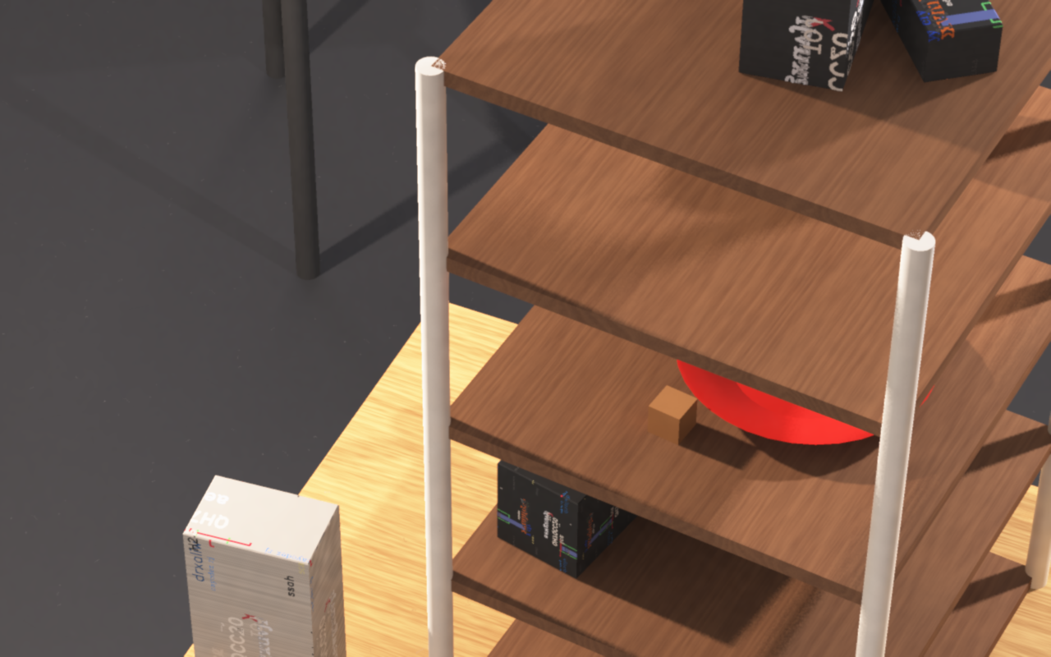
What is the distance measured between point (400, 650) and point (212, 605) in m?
0.17

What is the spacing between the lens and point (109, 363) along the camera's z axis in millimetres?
3609

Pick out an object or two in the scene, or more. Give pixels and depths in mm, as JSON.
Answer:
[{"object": "cube", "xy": [672, 415], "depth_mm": 2053}]

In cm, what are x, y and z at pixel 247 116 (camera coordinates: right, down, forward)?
(-34.2, -26.1, 393.5)

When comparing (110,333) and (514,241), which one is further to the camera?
(110,333)

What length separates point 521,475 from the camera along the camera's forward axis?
2.15 metres

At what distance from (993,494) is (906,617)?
0.14 m

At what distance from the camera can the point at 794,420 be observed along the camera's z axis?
6.807ft

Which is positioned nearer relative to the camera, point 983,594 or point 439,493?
point 439,493

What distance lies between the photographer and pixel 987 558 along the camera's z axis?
7.855 feet

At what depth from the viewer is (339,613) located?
2275 mm

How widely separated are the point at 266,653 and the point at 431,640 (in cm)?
12.2

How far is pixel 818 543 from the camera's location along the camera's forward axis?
2.00 meters

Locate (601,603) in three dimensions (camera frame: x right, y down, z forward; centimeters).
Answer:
(5.1, 18.6, 216.2)

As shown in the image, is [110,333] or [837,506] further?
[110,333]

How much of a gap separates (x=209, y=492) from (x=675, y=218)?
0.42m

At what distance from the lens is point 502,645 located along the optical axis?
7.637 ft

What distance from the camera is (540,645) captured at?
2328 mm
